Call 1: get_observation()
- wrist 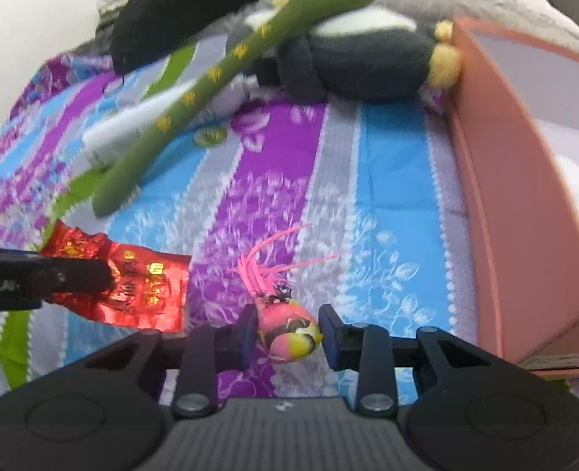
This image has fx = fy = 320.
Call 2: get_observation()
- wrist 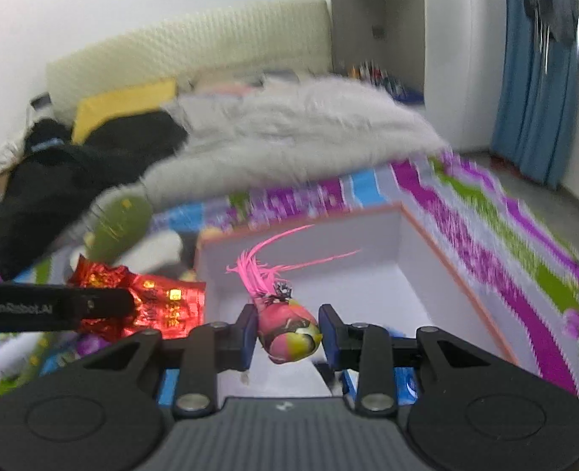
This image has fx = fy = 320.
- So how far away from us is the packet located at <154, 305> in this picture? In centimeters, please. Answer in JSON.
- {"estimate_cm": 18.9}
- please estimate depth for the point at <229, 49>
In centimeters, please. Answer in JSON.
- {"estimate_cm": 161.2}
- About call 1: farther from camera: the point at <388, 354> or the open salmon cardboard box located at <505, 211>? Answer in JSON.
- {"estimate": "open salmon cardboard box located at <505, 211>"}
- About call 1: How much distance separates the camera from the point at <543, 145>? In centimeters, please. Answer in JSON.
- {"estimate_cm": 11.6}
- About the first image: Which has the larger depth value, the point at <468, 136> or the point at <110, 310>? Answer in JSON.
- {"estimate": "point at <468, 136>"}
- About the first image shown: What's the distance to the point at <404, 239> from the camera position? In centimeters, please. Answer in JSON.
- {"estimate_cm": 23.4}
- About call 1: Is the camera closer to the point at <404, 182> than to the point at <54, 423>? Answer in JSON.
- {"estimate": false}
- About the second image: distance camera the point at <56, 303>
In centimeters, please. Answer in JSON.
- {"estimate_cm": 10.9}
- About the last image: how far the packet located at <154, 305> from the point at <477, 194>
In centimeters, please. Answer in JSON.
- {"estimate_cm": 71.0}
